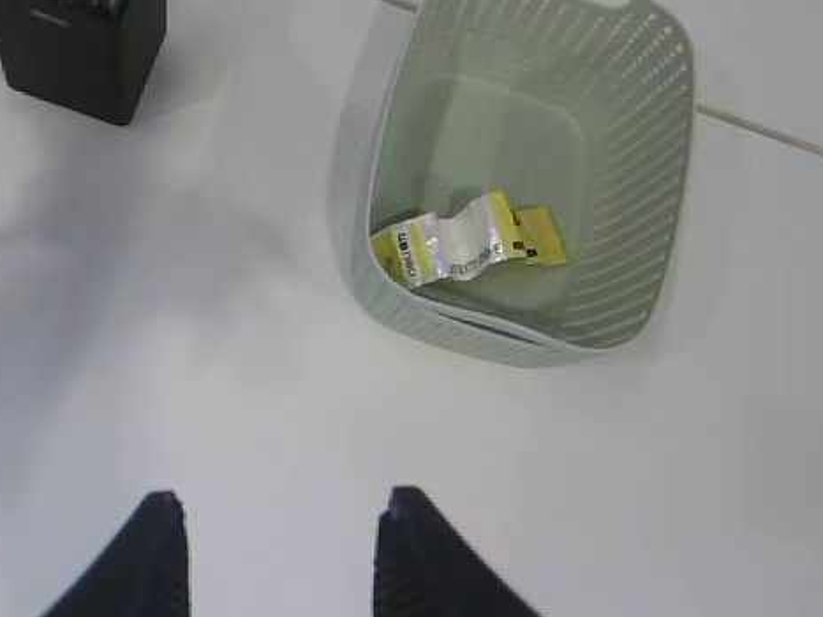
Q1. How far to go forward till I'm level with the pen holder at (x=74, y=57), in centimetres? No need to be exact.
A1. 37

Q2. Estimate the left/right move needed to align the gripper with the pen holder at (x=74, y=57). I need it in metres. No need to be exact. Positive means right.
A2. -0.10

